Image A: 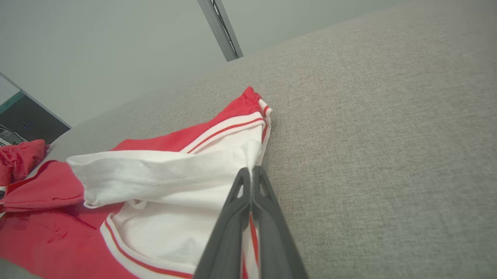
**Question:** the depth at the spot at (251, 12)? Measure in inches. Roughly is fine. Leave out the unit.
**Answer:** 22

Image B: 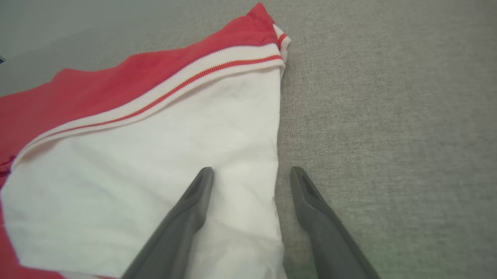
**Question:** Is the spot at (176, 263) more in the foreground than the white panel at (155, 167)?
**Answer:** yes

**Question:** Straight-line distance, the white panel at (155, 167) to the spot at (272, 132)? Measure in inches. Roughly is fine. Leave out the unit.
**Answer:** 3

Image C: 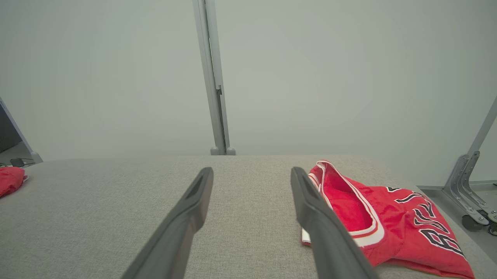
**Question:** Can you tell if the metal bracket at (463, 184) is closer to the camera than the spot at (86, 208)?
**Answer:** no

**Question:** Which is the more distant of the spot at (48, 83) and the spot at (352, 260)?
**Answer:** spot at (48, 83)

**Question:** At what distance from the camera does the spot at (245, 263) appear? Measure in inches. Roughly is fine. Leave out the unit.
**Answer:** 10

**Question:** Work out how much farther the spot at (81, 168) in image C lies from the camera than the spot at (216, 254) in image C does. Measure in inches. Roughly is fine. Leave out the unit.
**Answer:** 10

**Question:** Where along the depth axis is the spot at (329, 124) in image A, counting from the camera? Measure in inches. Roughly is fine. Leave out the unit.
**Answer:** 6

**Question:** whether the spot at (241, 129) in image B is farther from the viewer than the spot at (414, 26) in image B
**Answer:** no

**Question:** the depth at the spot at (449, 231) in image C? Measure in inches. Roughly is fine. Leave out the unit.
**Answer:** 10

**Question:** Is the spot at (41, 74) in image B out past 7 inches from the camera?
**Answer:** yes

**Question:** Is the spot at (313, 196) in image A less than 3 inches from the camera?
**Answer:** no

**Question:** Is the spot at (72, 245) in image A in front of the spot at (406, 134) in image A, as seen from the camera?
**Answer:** no

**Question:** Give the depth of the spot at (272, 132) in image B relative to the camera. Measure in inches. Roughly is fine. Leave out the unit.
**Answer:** 4

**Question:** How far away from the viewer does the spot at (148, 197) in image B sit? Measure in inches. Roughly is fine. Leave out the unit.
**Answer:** 4

